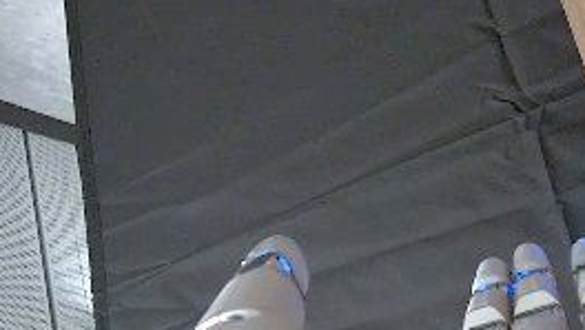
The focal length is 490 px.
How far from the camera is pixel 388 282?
2.185 ft

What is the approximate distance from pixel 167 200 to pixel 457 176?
501 millimetres

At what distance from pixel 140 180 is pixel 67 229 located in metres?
1.078

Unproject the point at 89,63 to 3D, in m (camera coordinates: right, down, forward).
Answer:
(-0.369, -0.171, 1.086)

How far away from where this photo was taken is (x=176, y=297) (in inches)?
33.03

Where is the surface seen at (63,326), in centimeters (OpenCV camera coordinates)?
(-69.6, 48.1, 171.0)

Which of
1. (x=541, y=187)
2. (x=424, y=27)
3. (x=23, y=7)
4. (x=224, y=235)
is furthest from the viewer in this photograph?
(x=23, y=7)

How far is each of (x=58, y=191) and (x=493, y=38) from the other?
65.97 inches

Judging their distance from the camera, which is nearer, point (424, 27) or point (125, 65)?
point (424, 27)

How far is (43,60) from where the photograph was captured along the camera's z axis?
1705 millimetres

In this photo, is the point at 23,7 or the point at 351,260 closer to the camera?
the point at 351,260

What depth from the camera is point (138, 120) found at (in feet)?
3.198

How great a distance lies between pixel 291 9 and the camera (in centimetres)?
83.3

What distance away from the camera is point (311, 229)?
73.8 centimetres

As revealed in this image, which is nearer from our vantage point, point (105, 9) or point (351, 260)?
point (351, 260)

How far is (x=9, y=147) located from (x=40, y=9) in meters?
0.516

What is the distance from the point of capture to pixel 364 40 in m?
0.745

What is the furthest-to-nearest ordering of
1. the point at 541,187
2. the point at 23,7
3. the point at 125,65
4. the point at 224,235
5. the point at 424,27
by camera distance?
1. the point at 23,7
2. the point at 125,65
3. the point at 224,235
4. the point at 424,27
5. the point at 541,187

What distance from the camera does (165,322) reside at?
840 millimetres

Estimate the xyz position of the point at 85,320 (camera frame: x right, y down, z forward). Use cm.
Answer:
(-65.8, 48.4, 177.9)

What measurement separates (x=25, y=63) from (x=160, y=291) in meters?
1.105

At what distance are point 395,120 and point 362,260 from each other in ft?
0.620

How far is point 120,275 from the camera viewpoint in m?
0.910
